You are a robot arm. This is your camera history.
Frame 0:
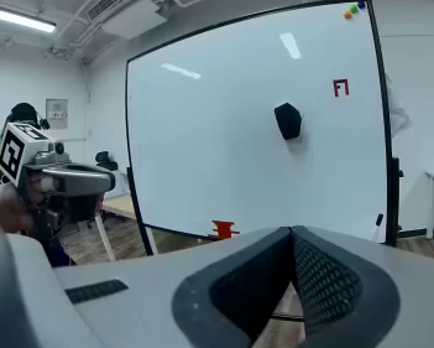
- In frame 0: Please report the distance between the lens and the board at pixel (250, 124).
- 25.5 inches
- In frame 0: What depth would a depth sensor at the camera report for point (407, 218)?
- 50.9 inches
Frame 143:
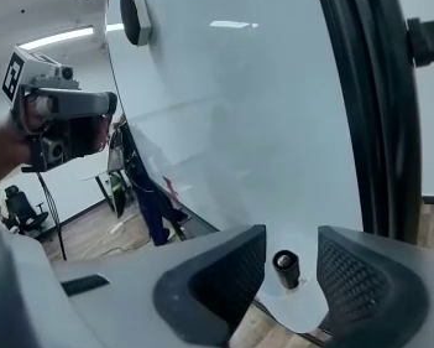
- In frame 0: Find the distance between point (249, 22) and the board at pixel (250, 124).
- 15.5 inches
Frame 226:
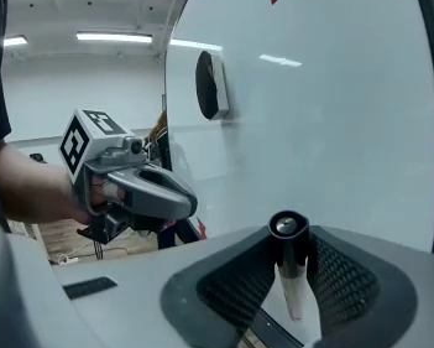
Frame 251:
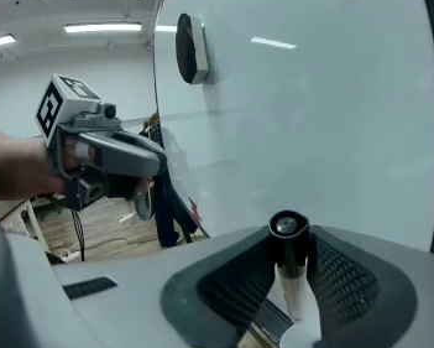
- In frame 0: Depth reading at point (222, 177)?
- 30.2 inches
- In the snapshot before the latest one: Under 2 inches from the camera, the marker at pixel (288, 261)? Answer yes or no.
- No
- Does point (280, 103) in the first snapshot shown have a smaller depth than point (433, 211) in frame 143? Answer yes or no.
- Yes
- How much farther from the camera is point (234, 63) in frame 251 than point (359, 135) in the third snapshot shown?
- 3.9 inches
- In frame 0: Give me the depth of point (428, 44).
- 27.8 inches
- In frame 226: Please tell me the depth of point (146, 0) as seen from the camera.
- 103.0 inches
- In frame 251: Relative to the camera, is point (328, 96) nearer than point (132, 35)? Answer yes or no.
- Yes
